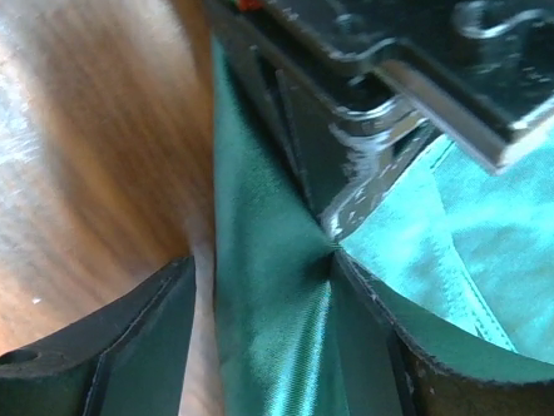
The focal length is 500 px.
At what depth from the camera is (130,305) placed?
102 mm

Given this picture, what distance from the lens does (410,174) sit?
162 mm

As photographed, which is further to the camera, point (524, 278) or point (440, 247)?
point (524, 278)

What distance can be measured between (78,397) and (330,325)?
118mm

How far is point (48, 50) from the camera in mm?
115

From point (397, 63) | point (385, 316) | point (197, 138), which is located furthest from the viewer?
point (197, 138)

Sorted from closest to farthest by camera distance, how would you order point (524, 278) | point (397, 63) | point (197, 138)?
point (397, 63)
point (197, 138)
point (524, 278)

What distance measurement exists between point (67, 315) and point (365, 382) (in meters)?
0.093

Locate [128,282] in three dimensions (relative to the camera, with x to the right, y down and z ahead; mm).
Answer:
(-45, 23, 148)

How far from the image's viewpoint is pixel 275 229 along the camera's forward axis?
0.471ft

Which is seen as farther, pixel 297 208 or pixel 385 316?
pixel 297 208

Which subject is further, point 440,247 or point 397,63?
point 440,247

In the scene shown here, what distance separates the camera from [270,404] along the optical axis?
6.58 inches

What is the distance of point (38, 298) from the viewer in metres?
0.141

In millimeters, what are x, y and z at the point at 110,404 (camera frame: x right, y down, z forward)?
(-25, 29, 72)

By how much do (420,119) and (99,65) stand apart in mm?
82

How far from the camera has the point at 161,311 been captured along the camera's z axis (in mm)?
105

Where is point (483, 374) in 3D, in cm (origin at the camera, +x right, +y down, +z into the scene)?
(2.6, 2.1, 6.4)

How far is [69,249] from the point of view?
0.452 ft

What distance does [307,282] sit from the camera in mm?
159

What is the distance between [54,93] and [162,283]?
0.177ft

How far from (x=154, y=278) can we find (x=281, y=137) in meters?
0.047
